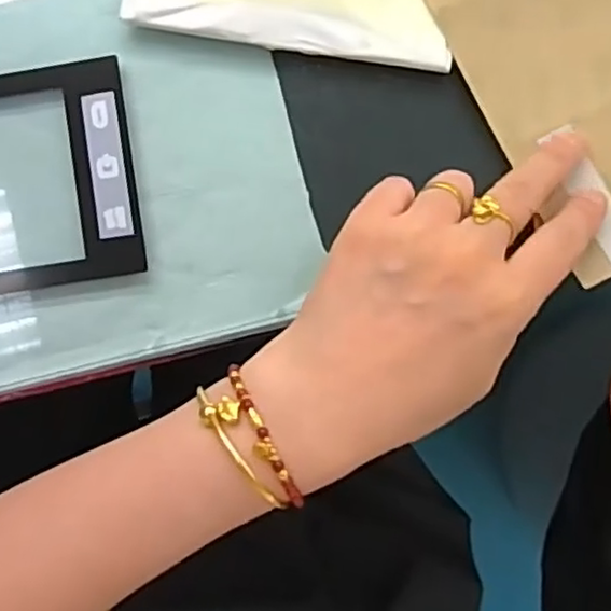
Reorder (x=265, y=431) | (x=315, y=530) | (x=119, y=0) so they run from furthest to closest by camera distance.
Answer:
(x=315, y=530), (x=119, y=0), (x=265, y=431)

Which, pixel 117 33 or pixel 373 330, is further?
pixel 117 33

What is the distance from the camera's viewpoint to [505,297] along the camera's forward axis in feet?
0.889

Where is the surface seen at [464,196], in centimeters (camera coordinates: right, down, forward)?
(6.2, -4.5, 29.7)

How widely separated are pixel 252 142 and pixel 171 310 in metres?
0.086

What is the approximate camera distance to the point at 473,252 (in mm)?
276

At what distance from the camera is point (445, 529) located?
1.767ft

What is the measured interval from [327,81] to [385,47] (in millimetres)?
29

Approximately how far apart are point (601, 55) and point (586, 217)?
3.00 inches

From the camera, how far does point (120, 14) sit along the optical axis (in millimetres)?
314

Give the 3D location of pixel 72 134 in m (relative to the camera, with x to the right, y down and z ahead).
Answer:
(-0.107, -0.079, 0.317)

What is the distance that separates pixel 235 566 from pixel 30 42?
32.7 centimetres

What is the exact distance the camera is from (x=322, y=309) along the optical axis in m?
0.280

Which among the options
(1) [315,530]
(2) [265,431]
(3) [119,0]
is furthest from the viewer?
(1) [315,530]

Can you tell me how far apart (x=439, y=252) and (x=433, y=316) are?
24 mm

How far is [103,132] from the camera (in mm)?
318

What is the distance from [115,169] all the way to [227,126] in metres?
0.055

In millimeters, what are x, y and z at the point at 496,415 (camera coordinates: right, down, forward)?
(263, 148, 1093)

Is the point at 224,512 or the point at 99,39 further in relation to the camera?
the point at 99,39

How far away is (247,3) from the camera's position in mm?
313

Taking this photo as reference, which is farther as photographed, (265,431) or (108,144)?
(108,144)

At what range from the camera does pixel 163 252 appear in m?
0.330

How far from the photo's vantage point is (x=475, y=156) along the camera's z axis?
328mm
